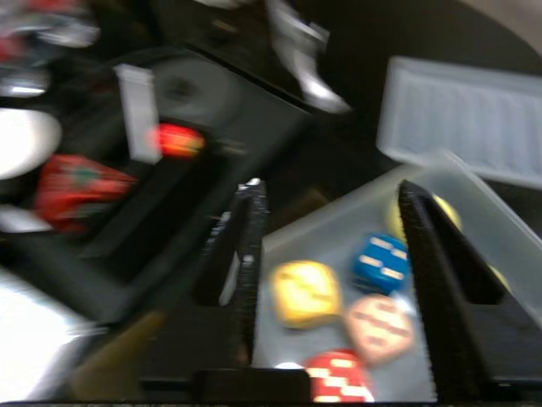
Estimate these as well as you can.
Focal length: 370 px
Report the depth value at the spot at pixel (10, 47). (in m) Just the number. 0.548
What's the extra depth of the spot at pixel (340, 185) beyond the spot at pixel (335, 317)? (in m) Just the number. 0.094
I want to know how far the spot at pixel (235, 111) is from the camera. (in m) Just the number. 0.487
